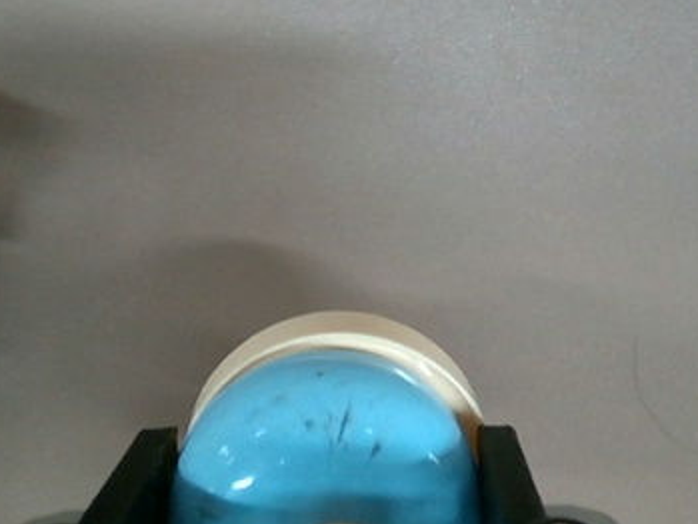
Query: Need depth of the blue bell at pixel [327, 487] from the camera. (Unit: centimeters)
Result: 13.2 cm.
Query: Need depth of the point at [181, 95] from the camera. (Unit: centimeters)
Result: 22.1 cm.
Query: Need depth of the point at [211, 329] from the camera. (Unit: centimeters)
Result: 24.0 cm.
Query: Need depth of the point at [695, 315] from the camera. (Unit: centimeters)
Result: 25.3 cm.
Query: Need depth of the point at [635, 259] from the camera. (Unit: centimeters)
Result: 24.6 cm.
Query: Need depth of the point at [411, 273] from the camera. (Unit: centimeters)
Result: 24.1 cm.
